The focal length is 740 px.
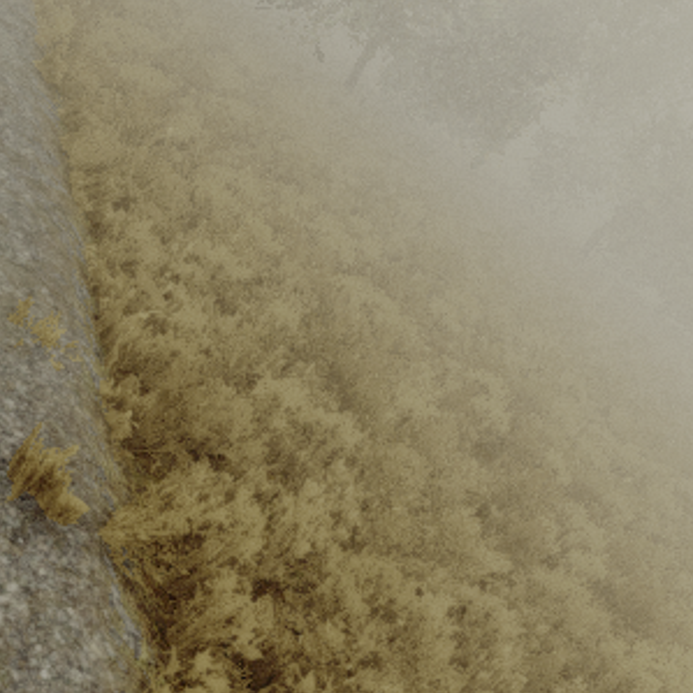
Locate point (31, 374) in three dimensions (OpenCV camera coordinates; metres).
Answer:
(-1.82, 0.15, 4.04)

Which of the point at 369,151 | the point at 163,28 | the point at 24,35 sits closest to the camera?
the point at 24,35

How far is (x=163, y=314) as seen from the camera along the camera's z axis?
21.1 ft

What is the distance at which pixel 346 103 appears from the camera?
27.9 m

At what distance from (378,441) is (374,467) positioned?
738 millimetres

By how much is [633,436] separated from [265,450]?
30.0 ft

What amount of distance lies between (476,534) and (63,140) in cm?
574

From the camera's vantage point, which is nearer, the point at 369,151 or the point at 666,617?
the point at 666,617

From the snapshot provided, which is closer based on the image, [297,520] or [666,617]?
[297,520]

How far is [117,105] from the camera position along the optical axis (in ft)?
30.8

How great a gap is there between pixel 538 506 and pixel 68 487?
5627 mm

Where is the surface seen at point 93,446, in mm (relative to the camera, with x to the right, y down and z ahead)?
(-1462, 569, 4061)

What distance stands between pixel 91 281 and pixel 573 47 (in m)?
27.9

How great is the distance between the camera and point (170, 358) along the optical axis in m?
5.68

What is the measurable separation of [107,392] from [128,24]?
10.6 m

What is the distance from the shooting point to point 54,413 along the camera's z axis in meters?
3.91

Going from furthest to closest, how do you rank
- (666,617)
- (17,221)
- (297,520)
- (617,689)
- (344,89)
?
(344,89), (666,617), (617,689), (17,221), (297,520)

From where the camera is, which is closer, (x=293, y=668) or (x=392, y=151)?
(x=293, y=668)

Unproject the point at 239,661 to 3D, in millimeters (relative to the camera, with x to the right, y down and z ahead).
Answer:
(-581, 1734, 3841)

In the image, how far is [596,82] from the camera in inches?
1366

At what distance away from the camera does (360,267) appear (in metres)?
11.9

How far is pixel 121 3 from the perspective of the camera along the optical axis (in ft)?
49.4

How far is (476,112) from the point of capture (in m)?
28.2
